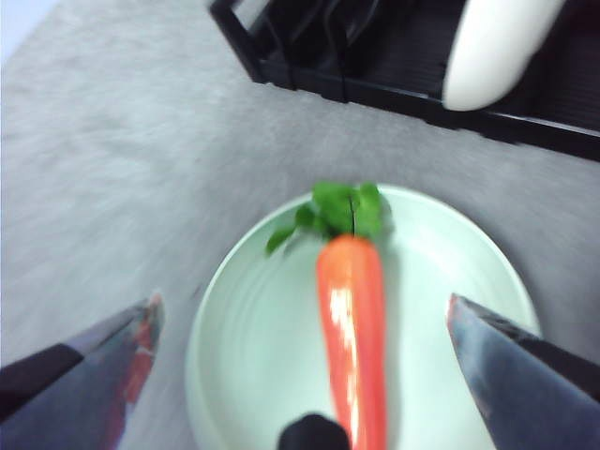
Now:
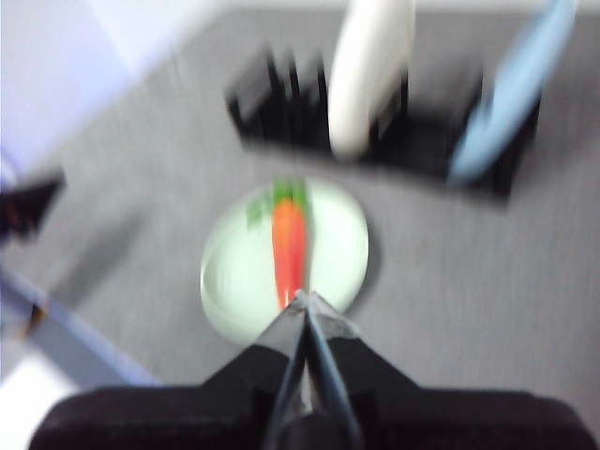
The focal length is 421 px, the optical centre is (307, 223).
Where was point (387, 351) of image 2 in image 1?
out of view
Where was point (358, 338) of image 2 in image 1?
on the gripper
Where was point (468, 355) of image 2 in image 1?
out of view
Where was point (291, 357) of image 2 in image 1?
on the gripper
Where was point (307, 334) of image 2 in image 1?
on the gripper
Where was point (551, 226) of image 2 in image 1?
out of view
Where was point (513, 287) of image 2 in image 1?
out of view
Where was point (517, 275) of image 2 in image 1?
out of view
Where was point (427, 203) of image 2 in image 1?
out of view
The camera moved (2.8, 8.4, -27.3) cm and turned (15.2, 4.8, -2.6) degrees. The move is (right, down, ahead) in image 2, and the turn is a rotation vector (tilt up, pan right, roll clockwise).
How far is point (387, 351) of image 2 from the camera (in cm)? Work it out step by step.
Match in image 1: out of view, so can't triangulate
Estimated depth ≈ 40.5 cm
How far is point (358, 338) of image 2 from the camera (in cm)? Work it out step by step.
Match in image 1: it moves with the camera, so can't triangulate
Estimated depth ≈ 10.2 cm
